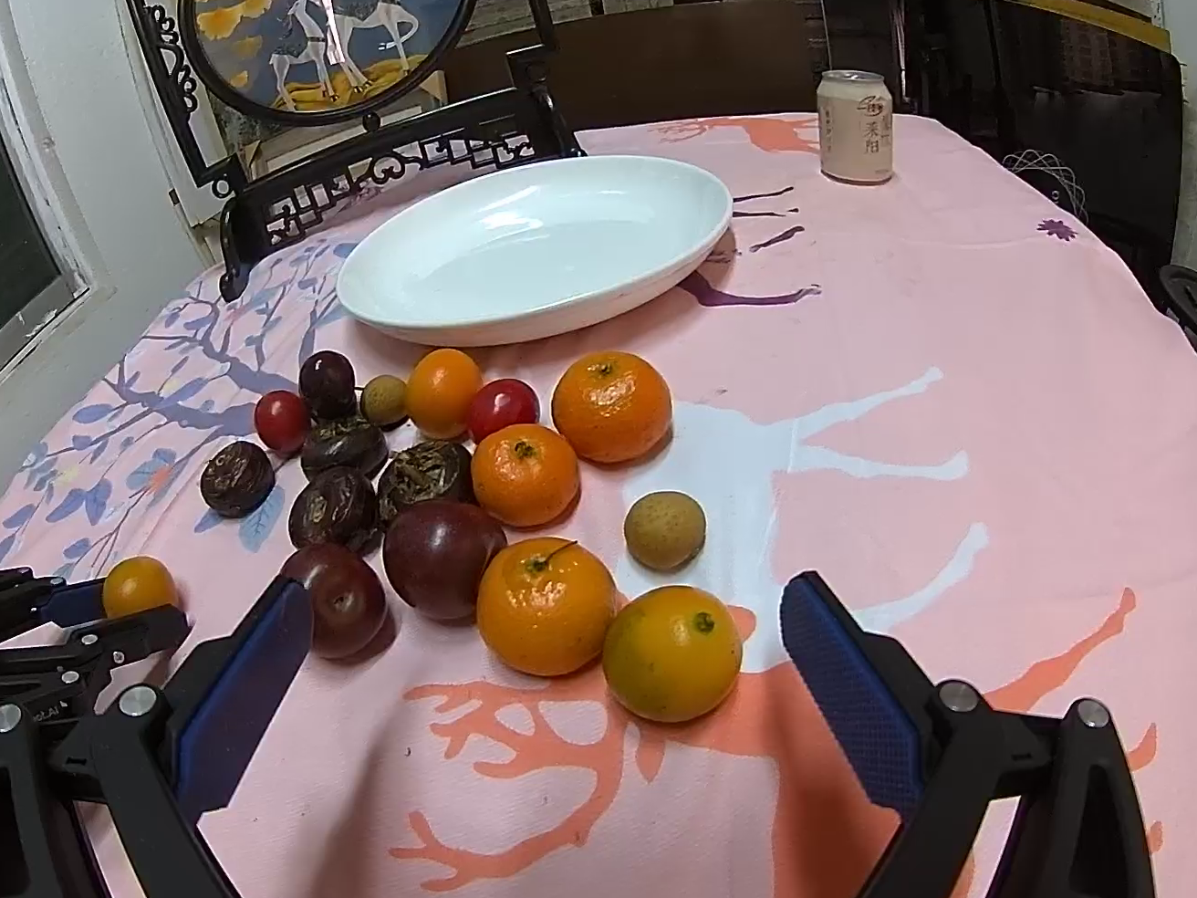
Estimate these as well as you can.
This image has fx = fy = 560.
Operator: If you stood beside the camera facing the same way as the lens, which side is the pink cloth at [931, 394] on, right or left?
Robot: right
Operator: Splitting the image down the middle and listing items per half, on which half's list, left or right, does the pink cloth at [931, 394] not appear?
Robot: left
